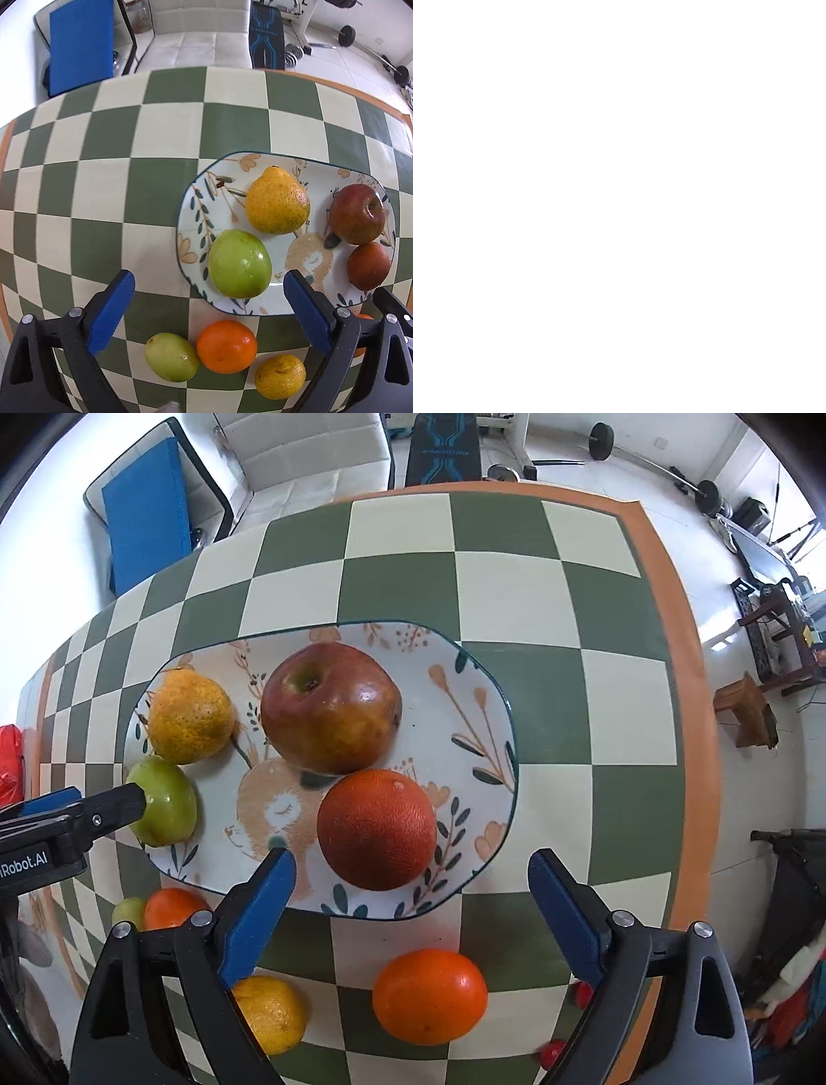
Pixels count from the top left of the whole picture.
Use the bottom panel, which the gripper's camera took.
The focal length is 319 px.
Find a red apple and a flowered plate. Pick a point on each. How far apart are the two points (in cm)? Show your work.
Red apple: at (330, 708), depth ≈ 12.1 cm
Flowered plate: at (464, 703), depth ≈ 16.1 cm
Offset in the image plane ≈ 6.0 cm
Depth offset = 16.1 − 12.1 = 4.0 cm
Straight-line distance = √(offset in the image plane² + depth offset²) = √(6.0² + 4.0²) = 7.2 cm
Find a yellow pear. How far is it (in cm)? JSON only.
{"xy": [190, 718], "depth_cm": 14.0}
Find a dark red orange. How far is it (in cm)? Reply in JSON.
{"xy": [377, 829], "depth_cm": 12.0}
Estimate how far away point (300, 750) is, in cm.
12.8
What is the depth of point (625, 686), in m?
0.17
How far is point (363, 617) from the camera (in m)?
0.19
